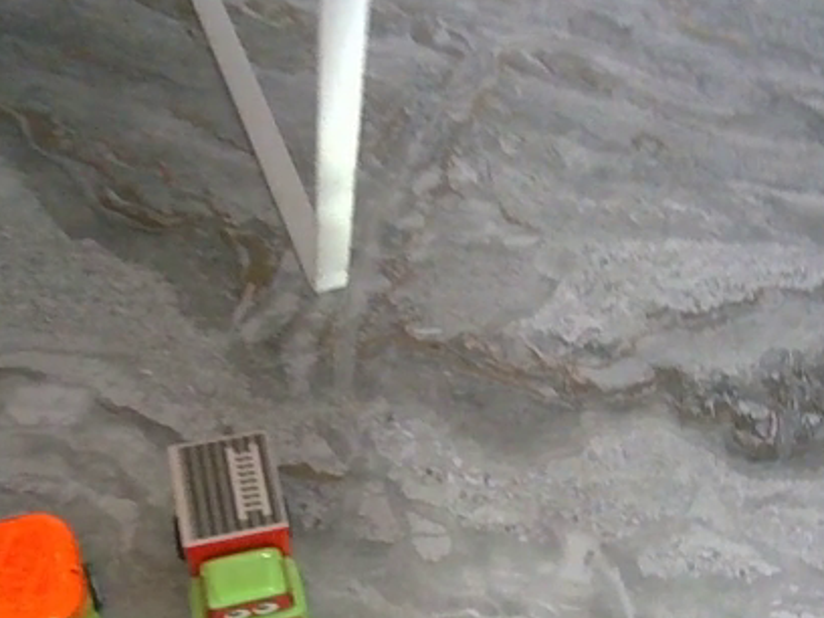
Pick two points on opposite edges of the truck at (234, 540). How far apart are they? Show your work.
Actual size ≈ 2.7 cm
Endpoints: (179, 552), (289, 529)
Size in pixels = √((289 - 179)² + (552 - 529)²) = 112 px
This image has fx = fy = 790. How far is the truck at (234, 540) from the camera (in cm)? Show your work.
Distance from the camera = focal length · actual size / size in pixels = 790 · 2.7 / 112 = 19.0 cm
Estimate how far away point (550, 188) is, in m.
0.319
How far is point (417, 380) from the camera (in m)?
0.267
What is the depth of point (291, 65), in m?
0.331
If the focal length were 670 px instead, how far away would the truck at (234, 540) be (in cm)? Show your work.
Distance from the camera = focal length · actual size / size in pixels = 670 · 2.7 / 112 = 16.2 cm
